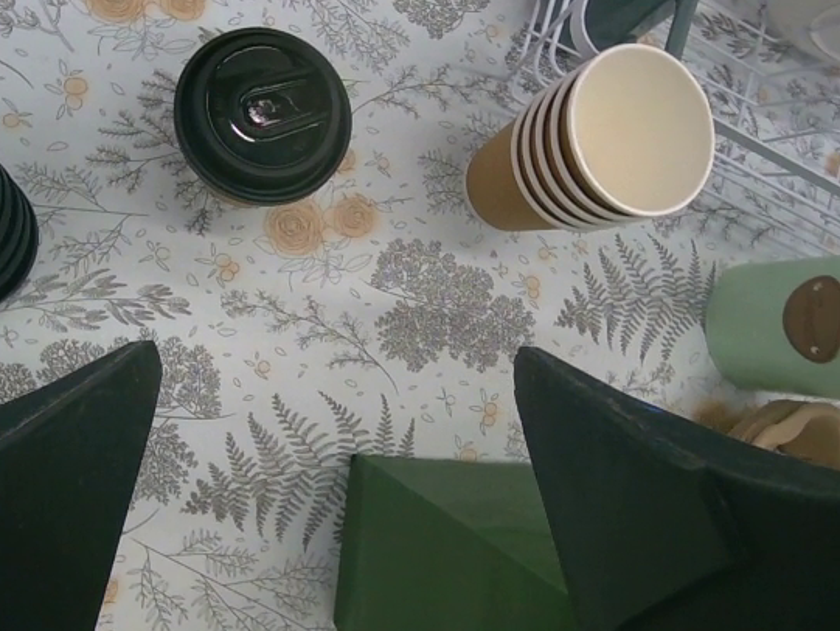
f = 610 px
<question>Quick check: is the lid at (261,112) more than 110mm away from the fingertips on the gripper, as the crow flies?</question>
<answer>yes</answer>
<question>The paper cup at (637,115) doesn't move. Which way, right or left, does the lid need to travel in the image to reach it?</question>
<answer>right</answer>
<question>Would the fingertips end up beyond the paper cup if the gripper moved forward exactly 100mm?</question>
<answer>no</answer>
